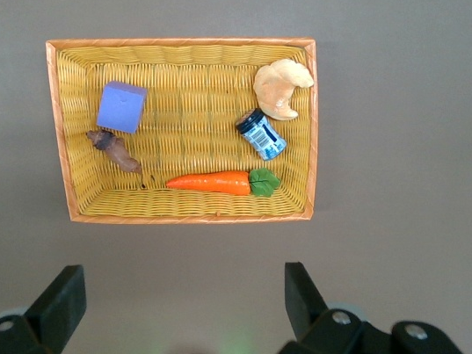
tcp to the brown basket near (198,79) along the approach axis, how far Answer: About 41.2 centimetres along the axis.
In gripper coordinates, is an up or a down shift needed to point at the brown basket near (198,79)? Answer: You'd move up.
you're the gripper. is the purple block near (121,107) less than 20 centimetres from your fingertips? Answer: nope
